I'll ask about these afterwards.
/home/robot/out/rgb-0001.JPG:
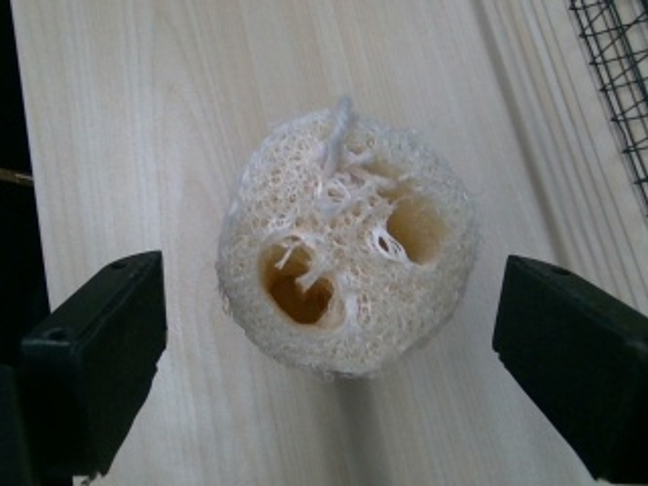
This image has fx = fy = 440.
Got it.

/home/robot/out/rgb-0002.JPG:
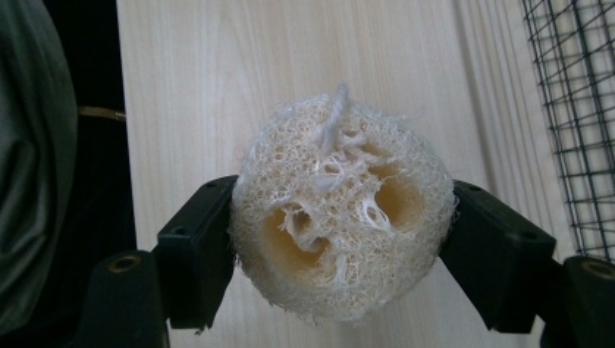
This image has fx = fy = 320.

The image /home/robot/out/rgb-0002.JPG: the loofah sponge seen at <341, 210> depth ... 0.069 m.
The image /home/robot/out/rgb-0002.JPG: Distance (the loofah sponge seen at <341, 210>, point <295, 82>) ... 0.137 m.
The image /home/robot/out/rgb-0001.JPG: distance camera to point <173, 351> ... 0.173 m.
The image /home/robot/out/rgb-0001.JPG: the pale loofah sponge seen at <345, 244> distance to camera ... 0.101 m.
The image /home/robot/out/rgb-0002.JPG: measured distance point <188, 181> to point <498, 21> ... 0.205 m.
